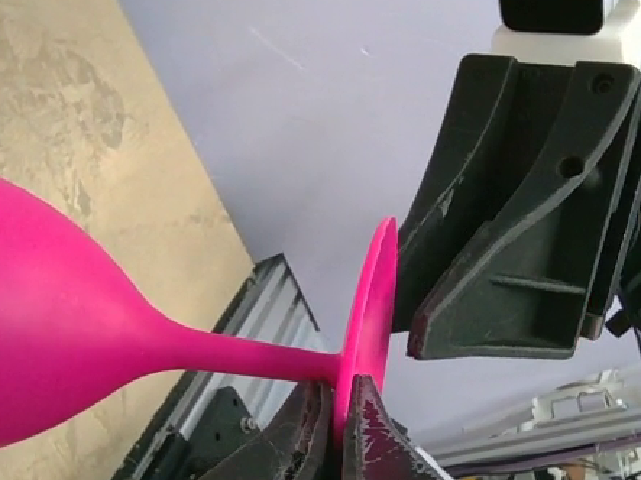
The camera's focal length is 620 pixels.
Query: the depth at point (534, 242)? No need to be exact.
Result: around 192 mm
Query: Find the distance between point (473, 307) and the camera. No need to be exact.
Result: around 173 mm
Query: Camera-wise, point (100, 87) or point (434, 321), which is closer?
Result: point (434, 321)
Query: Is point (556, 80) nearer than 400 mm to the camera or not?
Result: yes
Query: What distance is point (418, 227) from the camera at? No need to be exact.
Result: around 196 mm
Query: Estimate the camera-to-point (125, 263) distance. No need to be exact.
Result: around 455 mm
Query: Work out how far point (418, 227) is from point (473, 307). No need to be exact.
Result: around 34 mm
